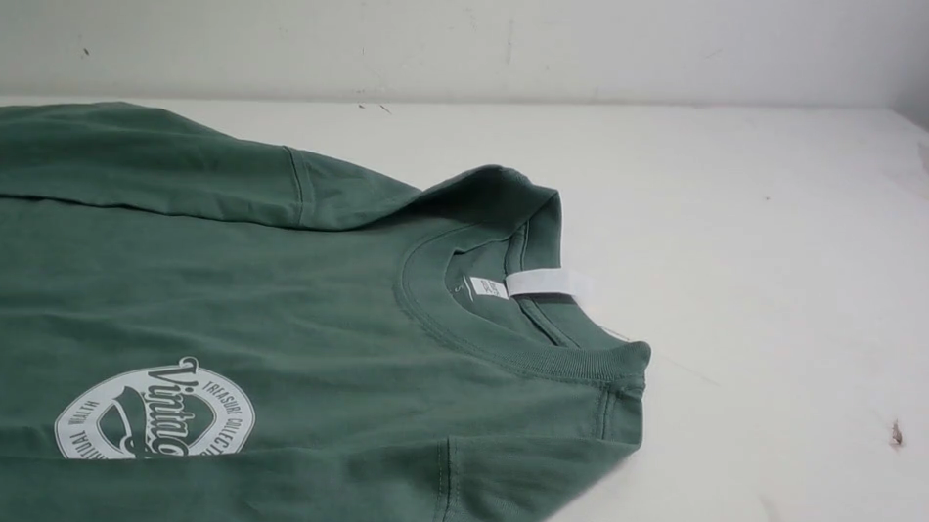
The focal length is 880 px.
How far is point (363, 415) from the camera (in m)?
0.393
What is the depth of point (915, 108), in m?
0.779
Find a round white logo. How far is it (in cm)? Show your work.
Position in the image: (166, 412)
Edge pixels: (63, 412), (249, 403)
Apparent size = √((249 − 63)² + (412 − 403)²) = 186 px
Actual size ≈ 8.1 cm
Depth = focal length × actual size ÷ apparent size = 880 × 8.1 ÷ 186 = 38.3 cm
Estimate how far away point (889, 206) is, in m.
0.585
